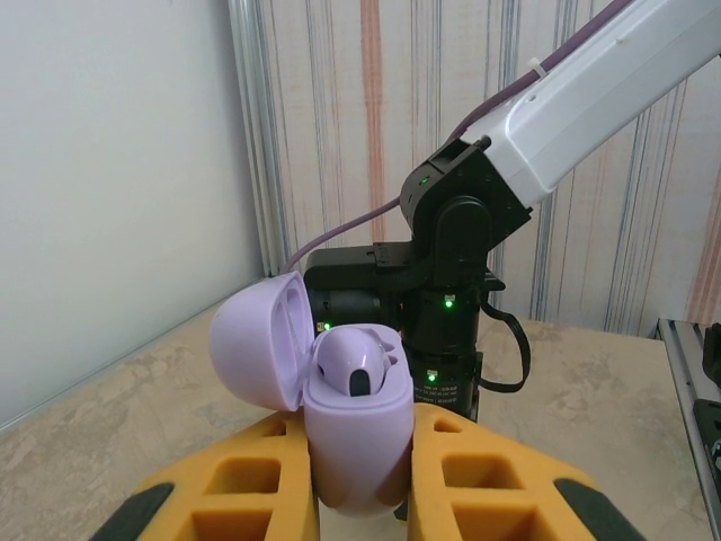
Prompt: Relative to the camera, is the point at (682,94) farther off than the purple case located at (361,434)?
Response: Yes.

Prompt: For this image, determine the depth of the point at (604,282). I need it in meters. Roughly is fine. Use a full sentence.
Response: From where the picture was taken, the point at (604,282) is about 0.69m away.

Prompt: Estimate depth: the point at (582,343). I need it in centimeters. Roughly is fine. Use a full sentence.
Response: The estimated depth of the point at (582,343) from the camera is 63cm.

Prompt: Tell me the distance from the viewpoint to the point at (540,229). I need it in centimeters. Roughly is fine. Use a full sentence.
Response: The point at (540,229) is at a depth of 71cm.

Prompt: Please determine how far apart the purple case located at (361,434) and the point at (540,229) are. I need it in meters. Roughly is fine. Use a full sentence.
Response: A straight line from the purple case located at (361,434) to the point at (540,229) would be 0.71m long.

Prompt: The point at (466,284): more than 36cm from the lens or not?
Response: No.

